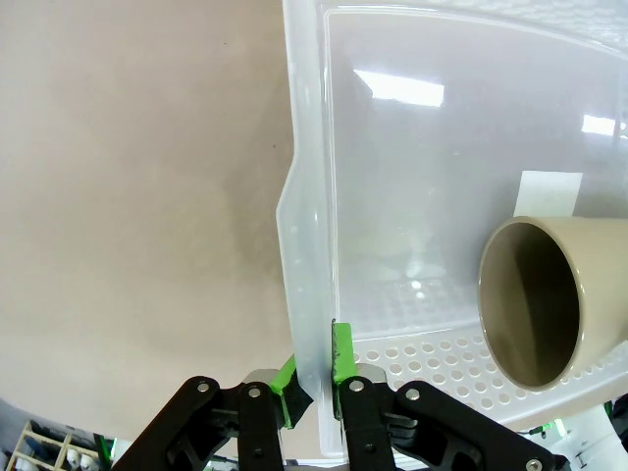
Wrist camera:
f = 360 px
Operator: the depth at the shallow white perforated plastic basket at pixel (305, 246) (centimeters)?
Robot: ~9.4 cm.
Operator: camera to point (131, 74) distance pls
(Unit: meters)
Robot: ~0.138 m.
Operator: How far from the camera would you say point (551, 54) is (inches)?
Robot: ~5.2 in.
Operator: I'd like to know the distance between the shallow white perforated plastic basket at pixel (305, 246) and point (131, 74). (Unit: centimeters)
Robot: ~12.3 cm.
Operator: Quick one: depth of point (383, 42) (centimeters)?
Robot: ~13.6 cm.
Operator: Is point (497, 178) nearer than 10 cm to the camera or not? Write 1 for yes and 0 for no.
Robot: 0
